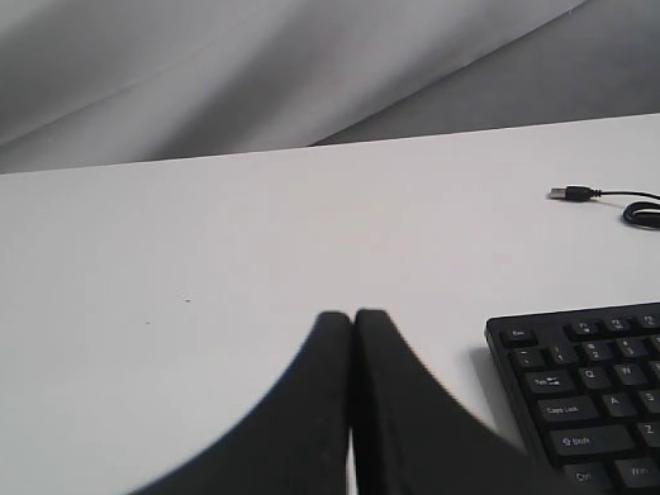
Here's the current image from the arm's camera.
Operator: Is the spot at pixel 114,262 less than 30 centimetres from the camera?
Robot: Nope.
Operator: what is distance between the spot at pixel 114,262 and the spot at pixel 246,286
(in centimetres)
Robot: 10.4
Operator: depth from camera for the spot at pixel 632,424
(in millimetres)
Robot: 325
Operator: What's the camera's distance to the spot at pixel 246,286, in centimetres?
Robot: 45.3
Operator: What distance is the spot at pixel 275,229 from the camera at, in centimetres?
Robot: 51.2
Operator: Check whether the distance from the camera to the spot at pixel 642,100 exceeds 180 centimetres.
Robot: Nope.
